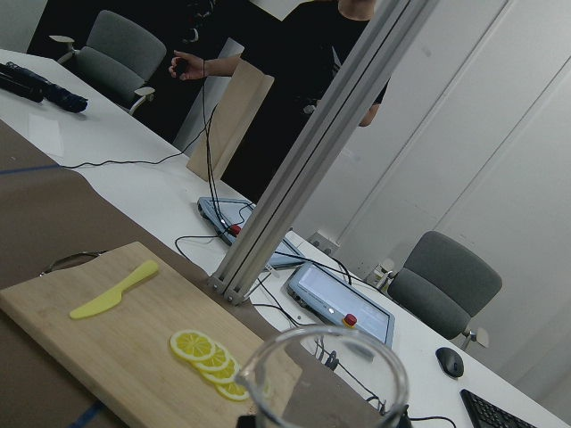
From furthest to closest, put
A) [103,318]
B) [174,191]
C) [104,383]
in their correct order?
[174,191] → [103,318] → [104,383]

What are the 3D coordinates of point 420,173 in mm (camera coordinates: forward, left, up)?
(2409, -783, 229)

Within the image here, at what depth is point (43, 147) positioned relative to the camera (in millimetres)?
993

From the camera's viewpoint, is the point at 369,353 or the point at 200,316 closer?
the point at 369,353

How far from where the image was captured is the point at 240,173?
5.566 ft

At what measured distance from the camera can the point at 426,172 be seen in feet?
7.87

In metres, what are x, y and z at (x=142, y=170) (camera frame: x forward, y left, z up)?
(1.178, 0.412, 0.120)

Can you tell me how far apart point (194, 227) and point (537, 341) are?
228.8 centimetres

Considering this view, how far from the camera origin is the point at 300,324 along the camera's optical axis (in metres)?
0.94

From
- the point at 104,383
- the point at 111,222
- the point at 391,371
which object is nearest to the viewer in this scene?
the point at 391,371

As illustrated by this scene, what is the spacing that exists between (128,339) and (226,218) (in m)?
0.65

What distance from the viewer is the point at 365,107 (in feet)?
1.85

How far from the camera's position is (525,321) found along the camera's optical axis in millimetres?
2411

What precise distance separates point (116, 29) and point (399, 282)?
2161mm

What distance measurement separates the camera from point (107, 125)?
1.32m

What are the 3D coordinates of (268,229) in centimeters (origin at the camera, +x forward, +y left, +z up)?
(63.6, 2.7, -2.6)

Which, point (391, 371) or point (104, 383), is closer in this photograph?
point (391, 371)

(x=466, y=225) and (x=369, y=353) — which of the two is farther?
(x=466, y=225)

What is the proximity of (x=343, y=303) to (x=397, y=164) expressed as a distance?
5.016 ft

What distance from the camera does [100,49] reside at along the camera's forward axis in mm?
2484

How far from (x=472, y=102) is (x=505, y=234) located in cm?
77.3

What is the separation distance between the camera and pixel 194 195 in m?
1.22

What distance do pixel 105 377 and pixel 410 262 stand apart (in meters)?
1.90
